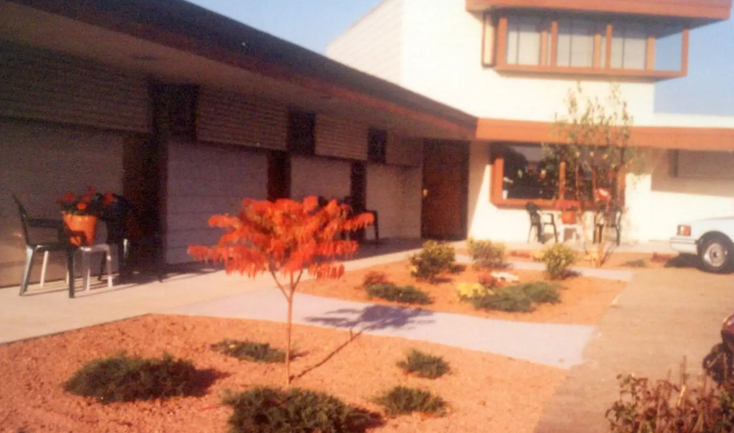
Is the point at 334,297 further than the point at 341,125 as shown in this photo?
No

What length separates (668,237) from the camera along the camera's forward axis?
1865 cm

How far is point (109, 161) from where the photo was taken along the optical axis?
912 cm

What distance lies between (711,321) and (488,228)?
32.6 ft

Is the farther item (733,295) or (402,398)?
(733,295)

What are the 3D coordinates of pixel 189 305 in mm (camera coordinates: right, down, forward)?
(-1997, 998, 7678)

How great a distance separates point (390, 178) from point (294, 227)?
40.6 feet

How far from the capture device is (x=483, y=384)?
5.57m

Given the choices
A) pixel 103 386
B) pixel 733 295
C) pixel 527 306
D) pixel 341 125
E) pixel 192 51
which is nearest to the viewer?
pixel 103 386

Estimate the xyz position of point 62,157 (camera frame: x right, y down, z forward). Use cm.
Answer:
(-376, -73, 835)

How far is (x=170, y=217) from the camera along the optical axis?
9978 millimetres

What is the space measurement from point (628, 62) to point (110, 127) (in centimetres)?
1373

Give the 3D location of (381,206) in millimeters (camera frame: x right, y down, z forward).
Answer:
(344, -260, 16927)

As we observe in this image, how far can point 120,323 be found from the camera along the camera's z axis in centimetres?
654

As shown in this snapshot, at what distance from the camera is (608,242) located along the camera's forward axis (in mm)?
17708

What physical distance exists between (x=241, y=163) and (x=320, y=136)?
2.26m

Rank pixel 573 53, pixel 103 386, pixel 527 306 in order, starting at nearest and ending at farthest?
pixel 103 386 → pixel 527 306 → pixel 573 53

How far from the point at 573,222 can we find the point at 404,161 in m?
4.48

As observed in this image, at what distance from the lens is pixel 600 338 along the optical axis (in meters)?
7.25

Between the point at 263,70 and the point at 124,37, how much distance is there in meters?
2.05

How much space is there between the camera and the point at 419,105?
12942 millimetres

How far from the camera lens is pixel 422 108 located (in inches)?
517

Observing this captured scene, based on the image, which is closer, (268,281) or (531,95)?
(268,281)
